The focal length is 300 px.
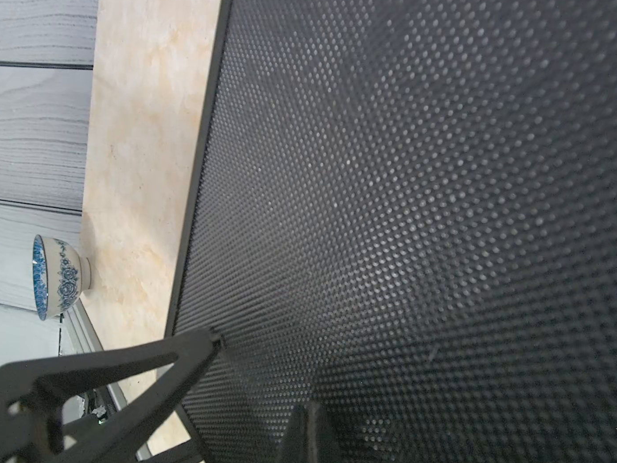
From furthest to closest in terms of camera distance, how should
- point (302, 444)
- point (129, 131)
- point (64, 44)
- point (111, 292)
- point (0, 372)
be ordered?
1. point (64, 44)
2. point (111, 292)
3. point (129, 131)
4. point (0, 372)
5. point (302, 444)

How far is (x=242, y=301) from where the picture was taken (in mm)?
120

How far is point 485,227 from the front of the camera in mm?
61

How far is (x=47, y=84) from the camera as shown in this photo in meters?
0.439

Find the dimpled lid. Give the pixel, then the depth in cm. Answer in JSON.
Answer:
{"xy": [467, 188], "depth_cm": 6.3}

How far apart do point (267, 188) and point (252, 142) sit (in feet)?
0.063

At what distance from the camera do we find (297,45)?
9.8cm

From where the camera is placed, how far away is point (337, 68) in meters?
0.087

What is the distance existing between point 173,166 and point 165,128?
3.1 cm

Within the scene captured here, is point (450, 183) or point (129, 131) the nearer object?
point (450, 183)

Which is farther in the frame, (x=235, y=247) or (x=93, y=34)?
(x=93, y=34)

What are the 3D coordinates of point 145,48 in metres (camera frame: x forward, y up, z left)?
(0.255, 0.144, 0.138)

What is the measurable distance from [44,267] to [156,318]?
24.1 centimetres

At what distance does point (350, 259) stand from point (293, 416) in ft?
0.147

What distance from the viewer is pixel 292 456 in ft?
0.228

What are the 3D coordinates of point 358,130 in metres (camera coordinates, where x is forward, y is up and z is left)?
(0.081, 0.026, -0.014)

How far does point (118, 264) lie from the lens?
0.368 metres

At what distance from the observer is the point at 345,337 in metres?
0.086
